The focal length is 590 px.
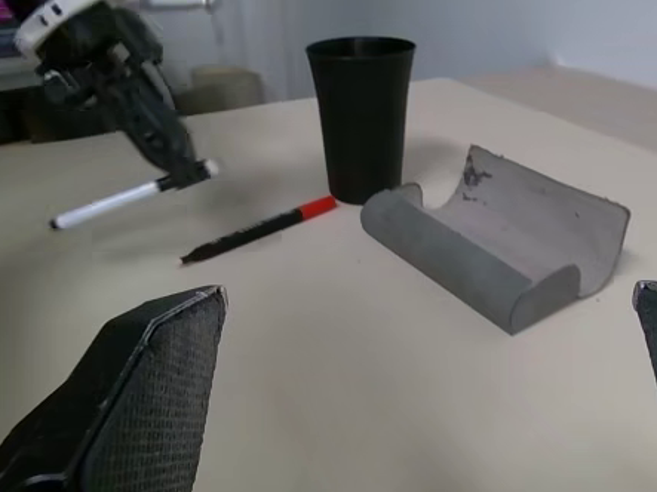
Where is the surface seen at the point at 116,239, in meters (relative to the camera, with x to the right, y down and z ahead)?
(-0.152, -0.005, 0.435)

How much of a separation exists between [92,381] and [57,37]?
0.329 metres

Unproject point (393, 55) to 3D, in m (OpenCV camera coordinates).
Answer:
(0.047, -0.135, 0.420)

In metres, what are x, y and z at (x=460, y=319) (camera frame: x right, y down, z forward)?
(0.076, 0.042, 0.331)

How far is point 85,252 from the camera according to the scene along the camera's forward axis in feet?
1.386

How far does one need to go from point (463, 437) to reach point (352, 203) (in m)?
0.255

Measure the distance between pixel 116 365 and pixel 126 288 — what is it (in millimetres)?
324

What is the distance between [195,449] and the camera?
0.086 metres

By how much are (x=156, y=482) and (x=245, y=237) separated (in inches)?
13.89

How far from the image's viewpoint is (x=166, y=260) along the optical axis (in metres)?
0.404

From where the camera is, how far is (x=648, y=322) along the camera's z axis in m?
0.093

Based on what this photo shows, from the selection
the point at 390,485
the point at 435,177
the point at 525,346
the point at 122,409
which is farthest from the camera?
the point at 435,177

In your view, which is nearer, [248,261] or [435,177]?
[248,261]

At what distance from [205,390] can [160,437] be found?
0.020 meters

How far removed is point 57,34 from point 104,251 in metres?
0.146

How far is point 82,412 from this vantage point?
0.205 feet

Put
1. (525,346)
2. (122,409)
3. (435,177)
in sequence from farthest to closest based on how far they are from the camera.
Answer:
1. (435,177)
2. (525,346)
3. (122,409)

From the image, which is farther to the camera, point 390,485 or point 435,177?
point 435,177

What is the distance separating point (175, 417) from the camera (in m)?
0.079

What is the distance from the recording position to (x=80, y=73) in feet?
1.158

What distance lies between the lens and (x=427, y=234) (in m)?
0.370

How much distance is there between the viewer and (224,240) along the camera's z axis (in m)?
0.412

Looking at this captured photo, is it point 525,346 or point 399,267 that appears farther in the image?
point 399,267
